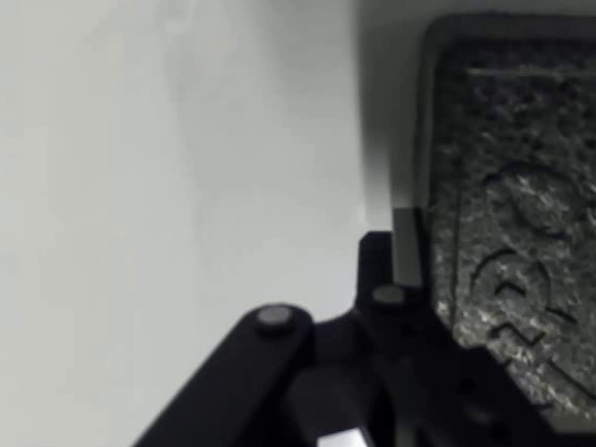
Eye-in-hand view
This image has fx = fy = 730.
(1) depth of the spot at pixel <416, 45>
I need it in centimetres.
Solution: Approximately 14.9 cm.
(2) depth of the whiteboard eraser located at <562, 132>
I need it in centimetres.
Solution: Approximately 12.9 cm.
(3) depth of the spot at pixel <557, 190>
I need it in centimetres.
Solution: Approximately 13.3 cm.
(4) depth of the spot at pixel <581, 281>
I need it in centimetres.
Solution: Approximately 14.0 cm.
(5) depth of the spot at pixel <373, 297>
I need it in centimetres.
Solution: Approximately 12.3 cm.
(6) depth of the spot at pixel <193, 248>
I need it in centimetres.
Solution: Approximately 17.5 cm.
